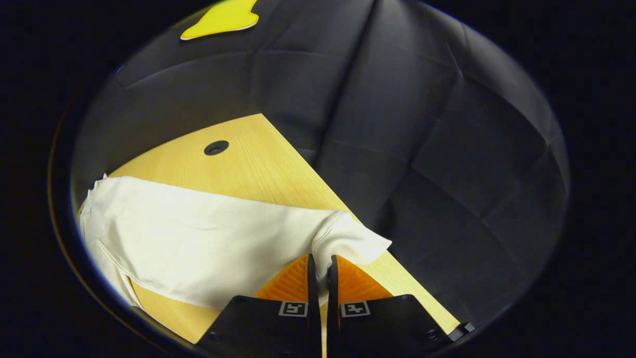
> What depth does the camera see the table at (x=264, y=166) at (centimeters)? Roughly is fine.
Its depth is about 26cm.
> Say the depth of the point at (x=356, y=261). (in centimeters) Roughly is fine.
The point at (x=356, y=261) sits about 14cm away.
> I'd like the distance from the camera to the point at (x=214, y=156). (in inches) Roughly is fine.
I'd say 11in.
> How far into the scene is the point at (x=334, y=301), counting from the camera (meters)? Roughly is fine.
It's 0.07m away.
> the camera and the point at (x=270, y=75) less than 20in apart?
yes
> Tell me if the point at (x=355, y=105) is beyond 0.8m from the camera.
no
